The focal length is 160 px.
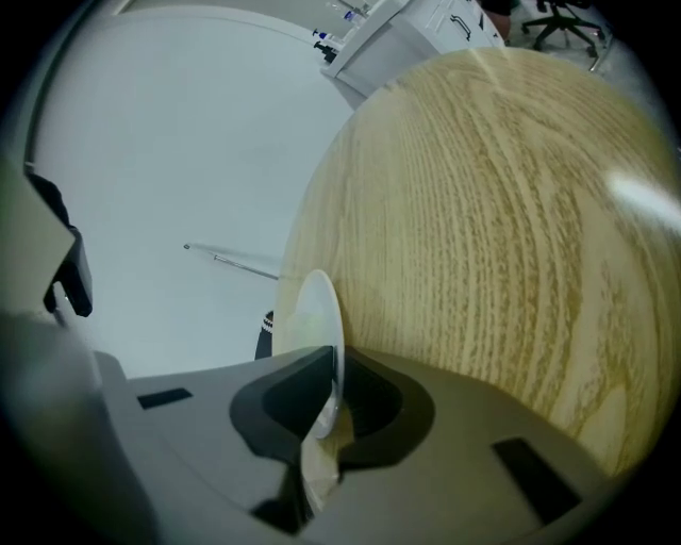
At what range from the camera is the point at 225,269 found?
745mm

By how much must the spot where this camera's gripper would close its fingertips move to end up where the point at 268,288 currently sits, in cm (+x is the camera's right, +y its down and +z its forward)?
(-42.1, 6.1, 77.1)

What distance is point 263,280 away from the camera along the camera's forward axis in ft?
2.77

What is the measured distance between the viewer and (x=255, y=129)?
49.9 centimetres

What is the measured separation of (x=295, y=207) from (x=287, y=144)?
28.7 cm

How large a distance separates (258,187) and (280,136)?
245mm

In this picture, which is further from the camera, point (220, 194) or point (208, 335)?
point (208, 335)

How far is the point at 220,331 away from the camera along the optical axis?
2.797ft

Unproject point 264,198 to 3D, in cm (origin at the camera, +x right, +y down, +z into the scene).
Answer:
(-35.9, -32.4, 66.1)

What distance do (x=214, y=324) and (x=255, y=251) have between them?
563mm

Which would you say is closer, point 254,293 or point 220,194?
point 220,194

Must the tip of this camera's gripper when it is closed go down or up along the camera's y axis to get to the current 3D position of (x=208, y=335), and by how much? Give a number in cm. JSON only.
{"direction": "down", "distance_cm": 38.3}

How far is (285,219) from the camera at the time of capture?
2.431 ft

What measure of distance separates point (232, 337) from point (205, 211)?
798 millimetres

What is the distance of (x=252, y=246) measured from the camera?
74.7 cm

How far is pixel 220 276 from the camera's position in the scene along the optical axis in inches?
29.52

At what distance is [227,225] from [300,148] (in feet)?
1.61

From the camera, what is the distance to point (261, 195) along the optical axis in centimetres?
65.0

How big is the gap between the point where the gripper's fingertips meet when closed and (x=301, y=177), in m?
0.76

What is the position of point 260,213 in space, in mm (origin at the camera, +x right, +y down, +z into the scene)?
(-389, -263, 687)

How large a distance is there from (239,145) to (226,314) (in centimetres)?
90.3

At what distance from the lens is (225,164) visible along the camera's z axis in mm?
528

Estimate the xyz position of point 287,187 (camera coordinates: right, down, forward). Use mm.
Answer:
(-252, -374, 672)
